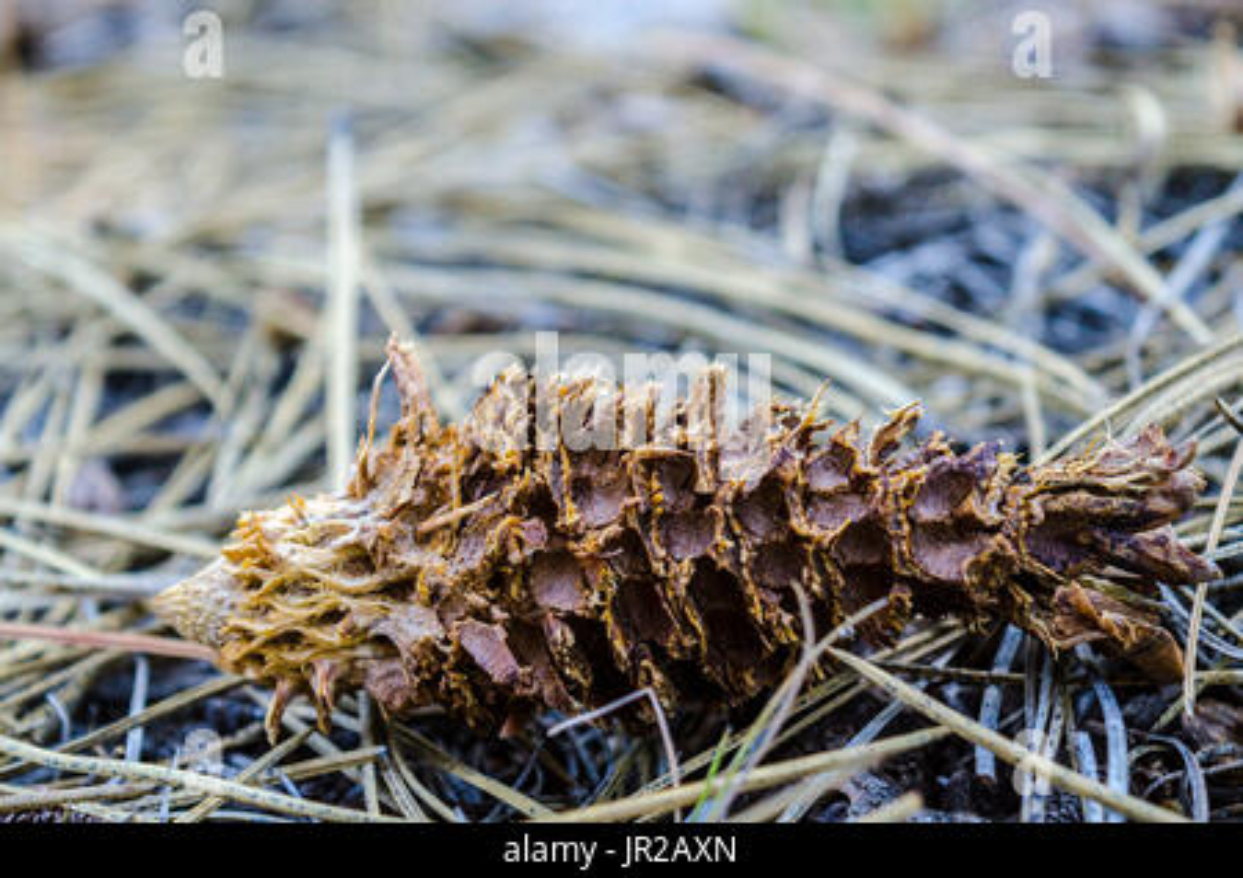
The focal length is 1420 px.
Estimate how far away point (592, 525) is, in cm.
11.4
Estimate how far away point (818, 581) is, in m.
0.113
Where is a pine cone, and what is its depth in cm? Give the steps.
Location: (669, 550)
Endpoints: (164, 600), (1191, 501)
Size in pixels = sqrt((1191 - 164)**2 + (600 - 501)**2) = 1032 px
Real size ~ 8.3 cm
Depth = focal length * real size / size in pixels = 1420 * 8.3 / 1032 = 11.4 cm
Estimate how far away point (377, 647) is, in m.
0.117
